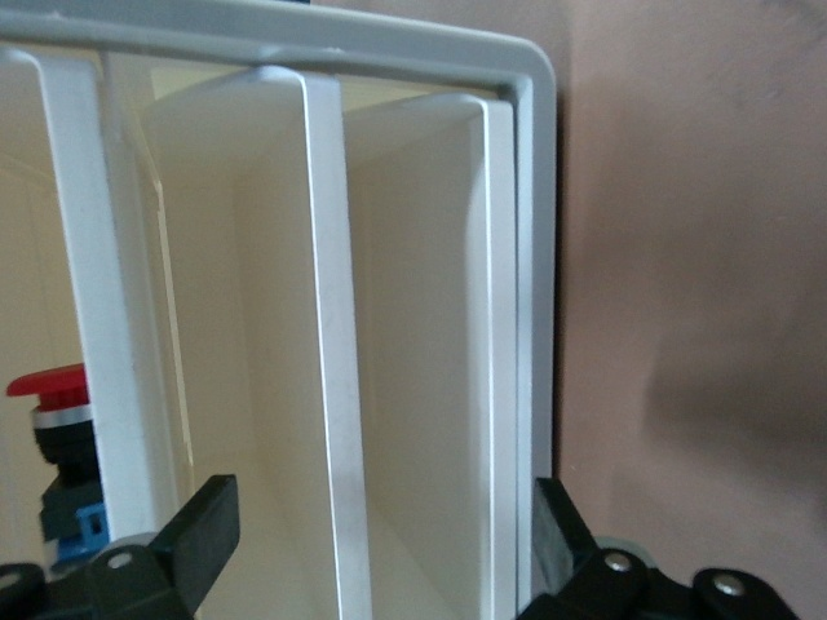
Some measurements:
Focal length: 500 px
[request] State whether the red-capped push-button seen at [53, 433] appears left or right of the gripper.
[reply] That's left.
